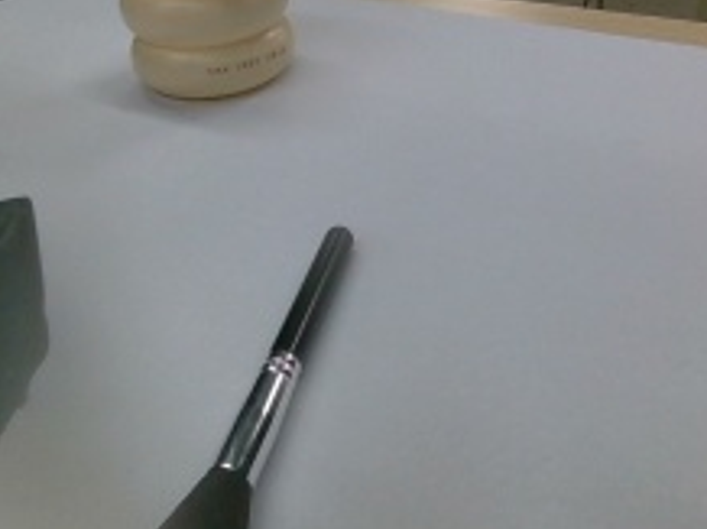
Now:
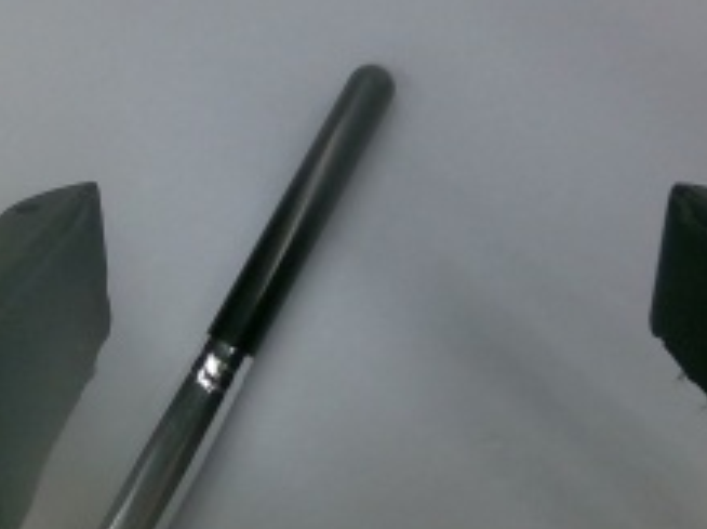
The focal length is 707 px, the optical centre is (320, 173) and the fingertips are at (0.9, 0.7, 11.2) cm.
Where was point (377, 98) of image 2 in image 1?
[348, 245]
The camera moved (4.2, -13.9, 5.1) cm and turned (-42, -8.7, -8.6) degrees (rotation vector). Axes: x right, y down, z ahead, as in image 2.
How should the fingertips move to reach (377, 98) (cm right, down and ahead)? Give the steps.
Match in image 1: (348, 245)
Lens distortion: small
Corrected for the turn = (348, 245) rotated by (42, 8.7, 8.6) degrees = (515, -332)
Parallax in y = -332 - 98 = -430 px
Pixels from centre = -332 - 173 = -505 px
Depth = (focal length * move down - pixels from centre * move ahead) / parallax = (707 * (-13.9) - (-505) * 5.1) / (-430) = (-9827.3 - (-2575.5)) / (-430) = -7251.8 / (-430) = 16.9 cm
Right of the camera = (x - centre x) * depth / focal length = (377 - 320) * 16.9 / 707 = 1.4 cm
Down from the camera = (y - centre y) * depth / focal length = (98 - 173) * 16.9 / 707 = -1.8 cm
Offset = (right, down, depth) - fingertips = (1.4, -1.8, 16.9) - (0.9, 0.7, 11.2) = (0.5, -2.5, 5.7) cm
Would closing now pinch that exact spot? no
